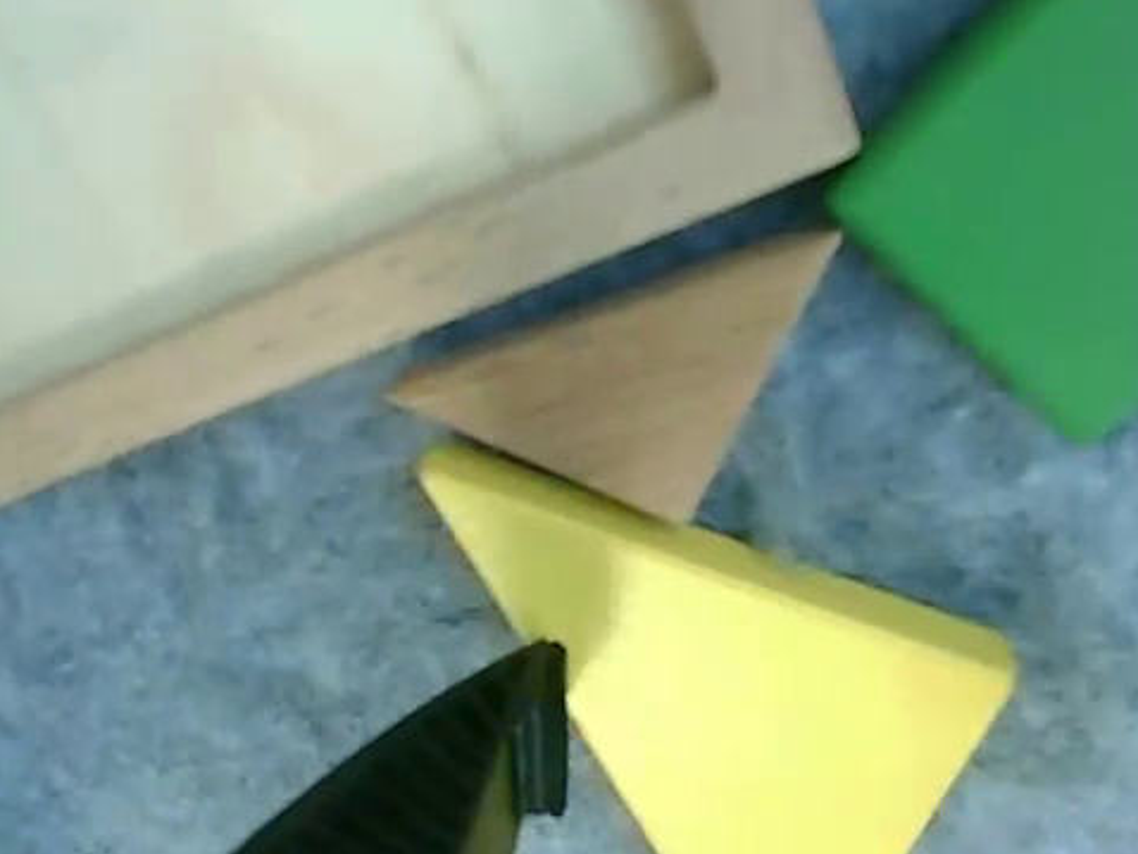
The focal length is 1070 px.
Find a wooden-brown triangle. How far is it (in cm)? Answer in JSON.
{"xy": [624, 396], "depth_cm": 10.8}
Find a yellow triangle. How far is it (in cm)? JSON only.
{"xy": [784, 717], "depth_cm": 12.2}
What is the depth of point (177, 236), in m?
0.111
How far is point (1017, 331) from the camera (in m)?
0.099
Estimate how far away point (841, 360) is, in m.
0.111
